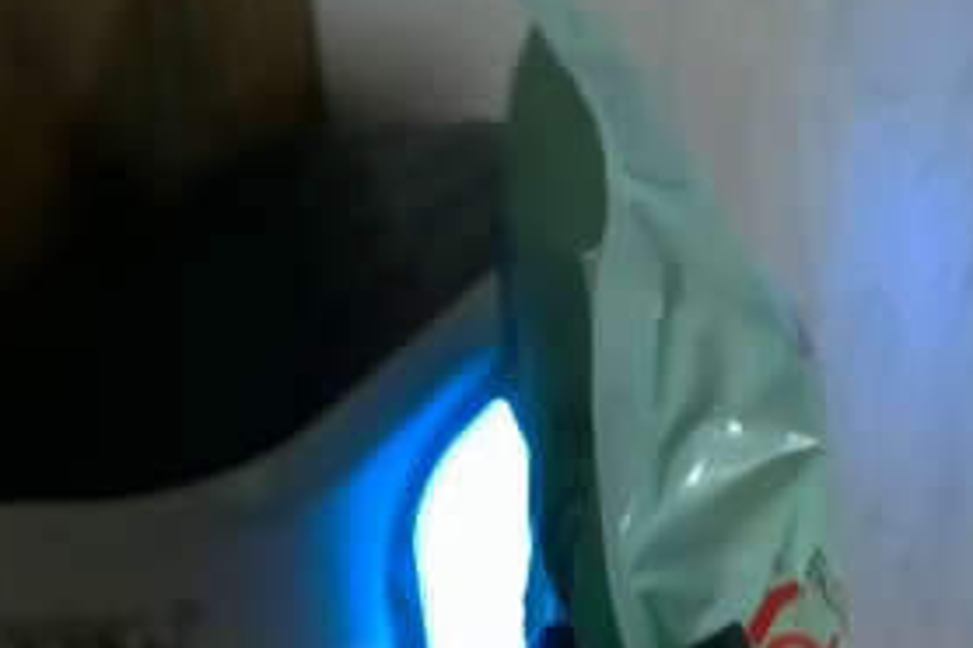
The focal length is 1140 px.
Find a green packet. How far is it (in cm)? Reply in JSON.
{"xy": [656, 341], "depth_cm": 8.7}
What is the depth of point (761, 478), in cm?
9.0
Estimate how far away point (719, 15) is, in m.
0.221
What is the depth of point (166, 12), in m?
0.187
